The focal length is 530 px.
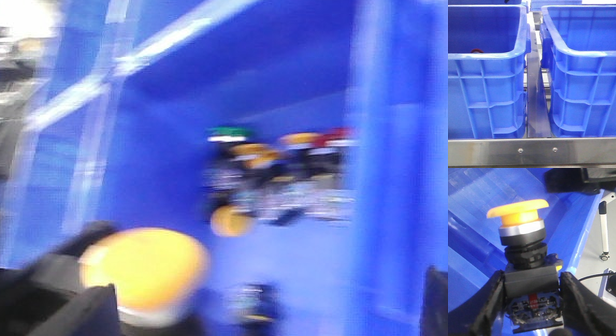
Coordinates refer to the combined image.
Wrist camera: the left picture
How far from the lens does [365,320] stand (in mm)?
239

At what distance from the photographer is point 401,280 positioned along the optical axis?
0.831 ft

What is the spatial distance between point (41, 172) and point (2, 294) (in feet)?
2.625

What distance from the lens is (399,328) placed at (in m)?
0.249

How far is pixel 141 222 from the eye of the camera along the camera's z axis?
2.113 feet

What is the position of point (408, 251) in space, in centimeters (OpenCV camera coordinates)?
(9.2, 4.2, 25.9)

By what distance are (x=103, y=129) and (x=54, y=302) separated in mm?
410

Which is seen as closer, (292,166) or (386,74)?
(386,74)

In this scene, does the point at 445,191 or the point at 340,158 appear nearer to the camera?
the point at 445,191

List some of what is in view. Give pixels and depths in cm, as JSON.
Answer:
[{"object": "yellow button", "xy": [146, 270], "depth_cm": 19.9}]

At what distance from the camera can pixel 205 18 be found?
439 millimetres

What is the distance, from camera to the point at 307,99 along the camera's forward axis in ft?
1.762

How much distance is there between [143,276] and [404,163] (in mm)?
146

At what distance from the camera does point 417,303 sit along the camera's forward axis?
25.6cm

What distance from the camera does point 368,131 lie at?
0.846ft

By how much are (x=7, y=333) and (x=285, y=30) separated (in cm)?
28.9

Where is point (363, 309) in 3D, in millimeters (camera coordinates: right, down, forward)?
(64, 65, 239)

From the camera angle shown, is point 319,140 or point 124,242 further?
point 319,140
